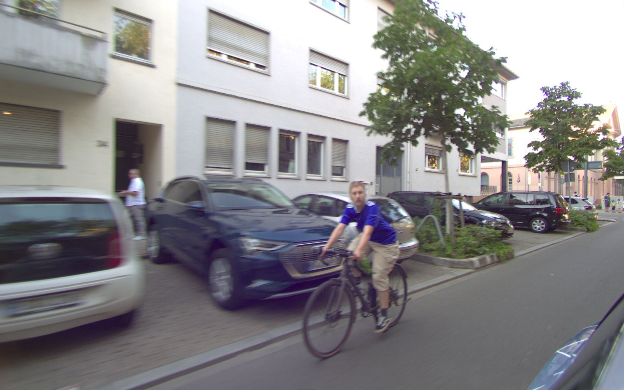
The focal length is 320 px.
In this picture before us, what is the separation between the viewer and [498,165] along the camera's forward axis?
121 feet

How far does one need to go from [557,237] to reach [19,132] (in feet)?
52.0

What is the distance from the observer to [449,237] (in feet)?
26.7

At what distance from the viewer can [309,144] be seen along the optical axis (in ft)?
46.1

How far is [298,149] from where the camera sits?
12.3 metres

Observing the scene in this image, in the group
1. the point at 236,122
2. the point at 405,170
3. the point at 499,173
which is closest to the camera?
the point at 236,122

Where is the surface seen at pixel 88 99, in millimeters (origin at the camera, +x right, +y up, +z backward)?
(-5388, 2177, -7928)

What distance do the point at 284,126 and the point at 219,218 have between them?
7936mm

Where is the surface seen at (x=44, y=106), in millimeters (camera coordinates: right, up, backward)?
(-6073, 1871, -7430)

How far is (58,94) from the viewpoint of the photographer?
7.54 meters

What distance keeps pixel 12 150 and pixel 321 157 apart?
9.34 m

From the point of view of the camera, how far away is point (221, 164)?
33.8 ft

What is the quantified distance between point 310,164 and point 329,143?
1.29 meters

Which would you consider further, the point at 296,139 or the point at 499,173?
the point at 499,173

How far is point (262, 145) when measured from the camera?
11302 mm

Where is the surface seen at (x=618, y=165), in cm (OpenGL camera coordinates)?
(3350, 268, -3474)

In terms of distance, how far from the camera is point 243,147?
10638 mm

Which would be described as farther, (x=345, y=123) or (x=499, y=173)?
(x=499, y=173)

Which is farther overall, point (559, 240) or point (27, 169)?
point (559, 240)

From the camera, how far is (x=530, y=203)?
13.2 meters

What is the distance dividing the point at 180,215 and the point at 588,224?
1644 centimetres

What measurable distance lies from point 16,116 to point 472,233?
1111 centimetres

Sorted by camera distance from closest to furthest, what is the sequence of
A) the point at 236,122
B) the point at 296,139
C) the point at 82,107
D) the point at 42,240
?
the point at 42,240
the point at 82,107
the point at 236,122
the point at 296,139
